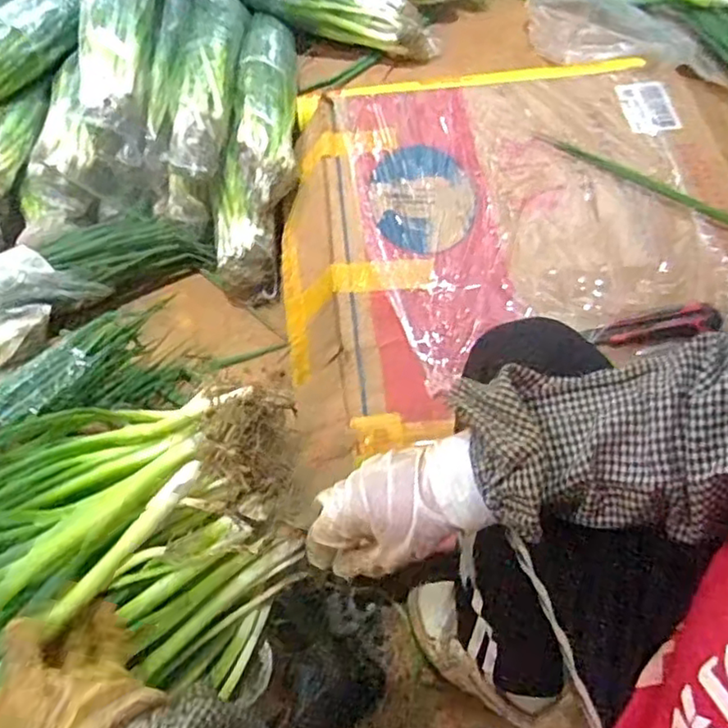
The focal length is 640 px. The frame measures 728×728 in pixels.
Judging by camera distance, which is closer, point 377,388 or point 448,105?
point 377,388

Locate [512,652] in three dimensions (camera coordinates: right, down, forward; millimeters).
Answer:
(142, 272, 599)

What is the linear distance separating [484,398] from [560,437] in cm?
5.2

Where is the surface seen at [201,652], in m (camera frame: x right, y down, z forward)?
(-0.128, 0.231, 0.536)

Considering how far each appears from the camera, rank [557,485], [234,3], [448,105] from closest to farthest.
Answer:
1. [557,485]
2. [448,105]
3. [234,3]

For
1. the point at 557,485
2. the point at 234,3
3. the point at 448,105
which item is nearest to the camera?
the point at 557,485

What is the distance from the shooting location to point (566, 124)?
0.939 meters

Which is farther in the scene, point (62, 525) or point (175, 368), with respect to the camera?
point (175, 368)

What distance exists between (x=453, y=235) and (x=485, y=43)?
0.729 meters

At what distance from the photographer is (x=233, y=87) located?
1.052 metres

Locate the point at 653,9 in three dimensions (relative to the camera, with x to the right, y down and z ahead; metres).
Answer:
(0.582, -0.711, 1.227)

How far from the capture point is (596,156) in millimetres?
905

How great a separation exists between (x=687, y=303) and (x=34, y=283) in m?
0.896

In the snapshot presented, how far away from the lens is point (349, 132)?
3.228 ft

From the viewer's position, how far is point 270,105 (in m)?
1.010

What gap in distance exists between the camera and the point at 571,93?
0.977 meters

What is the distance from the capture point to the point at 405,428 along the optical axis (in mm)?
761

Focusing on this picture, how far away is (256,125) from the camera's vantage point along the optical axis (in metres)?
0.985

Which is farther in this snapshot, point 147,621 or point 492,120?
point 492,120

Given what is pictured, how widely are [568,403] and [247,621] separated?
33.5cm

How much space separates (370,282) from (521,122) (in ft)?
1.193

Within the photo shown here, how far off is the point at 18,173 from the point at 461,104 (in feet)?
2.373

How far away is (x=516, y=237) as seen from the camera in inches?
33.64
